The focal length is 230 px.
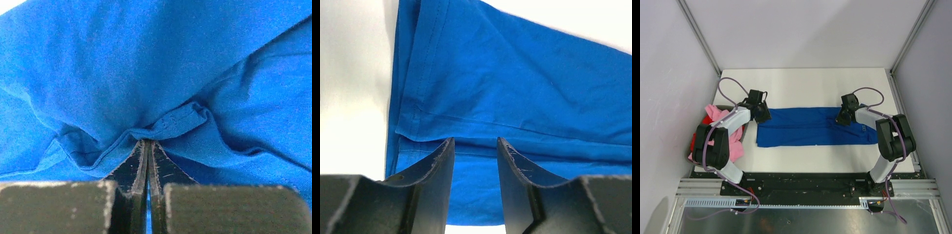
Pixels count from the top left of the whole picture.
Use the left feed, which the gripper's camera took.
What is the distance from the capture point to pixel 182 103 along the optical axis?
0.131 m

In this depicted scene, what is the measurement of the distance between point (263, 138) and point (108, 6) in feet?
0.366

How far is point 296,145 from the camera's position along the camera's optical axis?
124mm

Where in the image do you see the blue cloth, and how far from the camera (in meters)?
(135,52), 0.127 meters

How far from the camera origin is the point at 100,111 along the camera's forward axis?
0.481ft

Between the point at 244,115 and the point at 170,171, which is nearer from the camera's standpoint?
the point at 170,171

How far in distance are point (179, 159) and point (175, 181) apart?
7.0 cm

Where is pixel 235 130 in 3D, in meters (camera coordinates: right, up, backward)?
(0.045, -0.008, -0.131)

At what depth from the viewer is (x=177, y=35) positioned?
0.118 meters

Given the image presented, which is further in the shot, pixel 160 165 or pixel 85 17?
pixel 85 17

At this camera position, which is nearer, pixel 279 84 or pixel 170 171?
pixel 170 171

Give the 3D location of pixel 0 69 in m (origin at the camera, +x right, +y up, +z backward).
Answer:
(-0.106, 0.032, -0.151)

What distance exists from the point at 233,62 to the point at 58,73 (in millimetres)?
106

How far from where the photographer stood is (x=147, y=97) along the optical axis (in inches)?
5.39

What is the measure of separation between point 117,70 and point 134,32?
2.4 centimetres

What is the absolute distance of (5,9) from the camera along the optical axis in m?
0.154

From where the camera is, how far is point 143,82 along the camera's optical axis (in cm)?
13.3

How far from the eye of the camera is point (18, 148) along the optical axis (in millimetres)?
193
